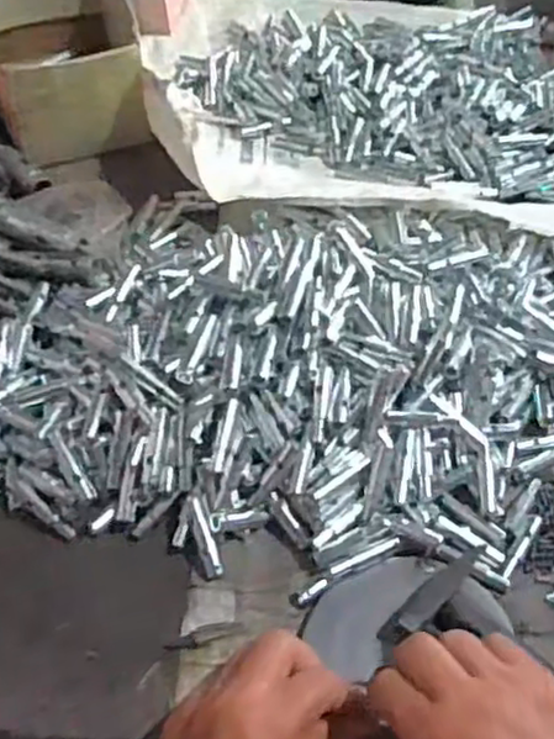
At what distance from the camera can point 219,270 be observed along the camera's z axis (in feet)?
1.90

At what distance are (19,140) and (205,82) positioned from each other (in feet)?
0.65

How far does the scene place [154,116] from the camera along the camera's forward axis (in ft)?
2.37

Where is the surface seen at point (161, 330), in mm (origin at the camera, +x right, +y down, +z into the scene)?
(-76, -25, 572)

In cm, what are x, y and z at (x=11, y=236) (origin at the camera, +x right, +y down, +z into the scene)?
(-20.9, -10.5, 70.0)

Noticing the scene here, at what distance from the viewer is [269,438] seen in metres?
0.54

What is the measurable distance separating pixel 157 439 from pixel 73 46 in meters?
0.53

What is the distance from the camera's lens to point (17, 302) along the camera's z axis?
651 mm

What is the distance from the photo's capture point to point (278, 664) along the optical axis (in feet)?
1.40

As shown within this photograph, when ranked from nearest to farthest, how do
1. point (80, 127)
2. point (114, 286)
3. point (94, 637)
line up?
point (94, 637) < point (114, 286) < point (80, 127)

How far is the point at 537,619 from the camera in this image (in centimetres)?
49.0

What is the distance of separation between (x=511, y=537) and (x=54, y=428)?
0.31m

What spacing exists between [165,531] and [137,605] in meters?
0.05

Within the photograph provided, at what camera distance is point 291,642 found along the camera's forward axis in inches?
17.29

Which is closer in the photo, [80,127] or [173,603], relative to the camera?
[173,603]

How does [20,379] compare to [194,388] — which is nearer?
[194,388]

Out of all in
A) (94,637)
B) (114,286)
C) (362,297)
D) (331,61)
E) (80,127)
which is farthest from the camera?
(331,61)

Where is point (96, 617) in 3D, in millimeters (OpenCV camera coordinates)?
(-106, 150, 501)

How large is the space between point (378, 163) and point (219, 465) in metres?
0.39

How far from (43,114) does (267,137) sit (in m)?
0.20

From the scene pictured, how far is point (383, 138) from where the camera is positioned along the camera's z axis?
796 mm

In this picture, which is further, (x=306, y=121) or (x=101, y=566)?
(x=306, y=121)

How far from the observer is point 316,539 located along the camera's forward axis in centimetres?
51.3
